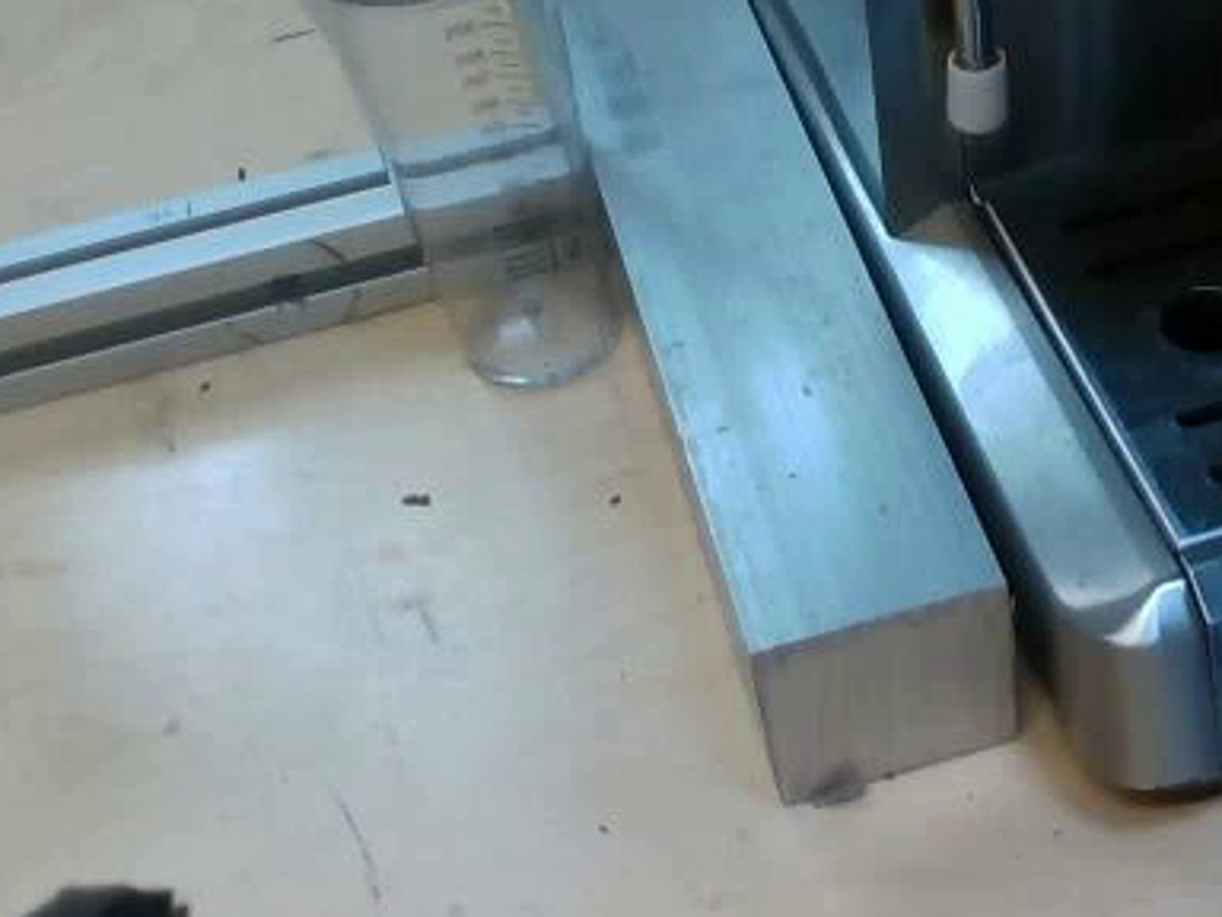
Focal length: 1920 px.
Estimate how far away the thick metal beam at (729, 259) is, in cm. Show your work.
True size: about 5.0 cm
Endpoints: (633, 290), (845, 224)
Apparent size = sqrt((845 - 633)^2 + (290 - 224)^2) = 222 px
Depth = focal length * true size / apparent size = 1920 * 5.0 / 222 = 43.2 cm
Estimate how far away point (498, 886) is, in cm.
39.1
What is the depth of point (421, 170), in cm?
43.4
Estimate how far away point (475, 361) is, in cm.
48.6
